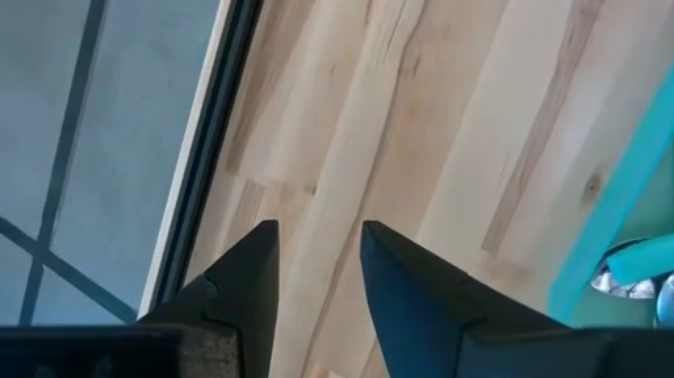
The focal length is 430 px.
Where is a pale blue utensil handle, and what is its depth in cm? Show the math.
Position in the image: (662, 253)
Endpoints: (650, 239), (660, 273)
Apparent span = sqrt((660 - 650)^2 + (273 - 239)^2) = 35 px
Real span ≈ 2.1 cm
Depth = focal length * real span / apparent span = 430 * 2.1 / 35 = 25.8 cm
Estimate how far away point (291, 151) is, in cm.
36.7
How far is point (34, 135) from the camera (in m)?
1.801
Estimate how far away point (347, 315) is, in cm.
35.7
